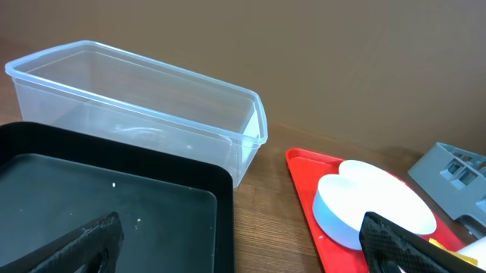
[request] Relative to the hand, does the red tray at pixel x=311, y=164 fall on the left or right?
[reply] right
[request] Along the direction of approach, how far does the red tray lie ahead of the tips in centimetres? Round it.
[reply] 36
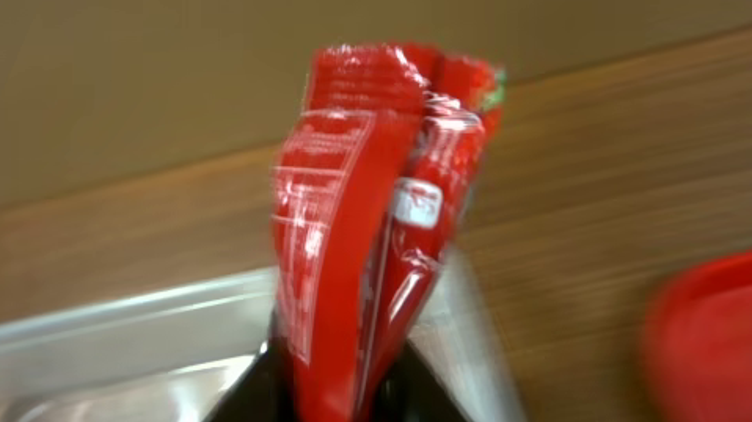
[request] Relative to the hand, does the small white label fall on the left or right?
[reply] right
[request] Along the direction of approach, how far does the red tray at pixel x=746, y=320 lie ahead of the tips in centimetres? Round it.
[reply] 12
